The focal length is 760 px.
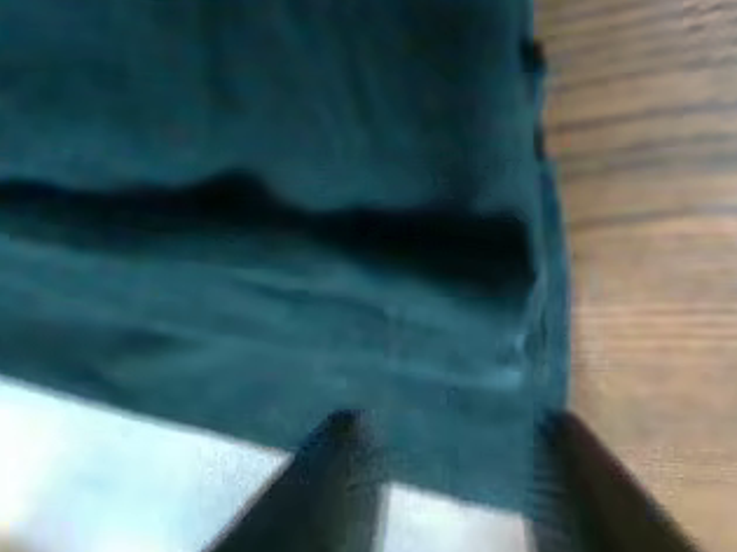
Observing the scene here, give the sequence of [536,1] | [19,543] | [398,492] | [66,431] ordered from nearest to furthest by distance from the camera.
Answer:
[536,1]
[398,492]
[66,431]
[19,543]

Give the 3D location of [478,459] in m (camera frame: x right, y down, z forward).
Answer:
(0.027, 0.044, 0.180)

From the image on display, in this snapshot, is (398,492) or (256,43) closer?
(256,43)

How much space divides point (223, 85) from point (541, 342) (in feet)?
0.237

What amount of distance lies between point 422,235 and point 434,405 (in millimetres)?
53

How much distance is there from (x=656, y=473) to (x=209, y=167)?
115mm

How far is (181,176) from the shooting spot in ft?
0.469

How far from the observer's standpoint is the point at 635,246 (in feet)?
0.400

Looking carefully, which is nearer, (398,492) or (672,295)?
(672,295)

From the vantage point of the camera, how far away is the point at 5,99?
0.146 metres

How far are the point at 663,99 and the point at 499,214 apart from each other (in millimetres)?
31

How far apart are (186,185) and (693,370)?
101 mm

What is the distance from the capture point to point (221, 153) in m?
0.135

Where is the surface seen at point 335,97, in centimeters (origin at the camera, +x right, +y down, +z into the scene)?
(-0.5, -2.7, 11.7)

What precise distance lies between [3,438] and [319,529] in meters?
0.263

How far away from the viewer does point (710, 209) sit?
112mm

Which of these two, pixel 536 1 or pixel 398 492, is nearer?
pixel 536 1

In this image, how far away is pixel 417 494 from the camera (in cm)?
21.1

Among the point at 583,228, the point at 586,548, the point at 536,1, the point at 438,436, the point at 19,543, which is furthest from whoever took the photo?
the point at 19,543

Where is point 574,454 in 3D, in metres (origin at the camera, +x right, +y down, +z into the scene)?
(0.023, 0.020, 0.081)

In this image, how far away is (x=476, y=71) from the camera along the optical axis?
0.345 ft

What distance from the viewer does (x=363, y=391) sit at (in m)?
0.175

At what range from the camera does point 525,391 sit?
15.3 centimetres
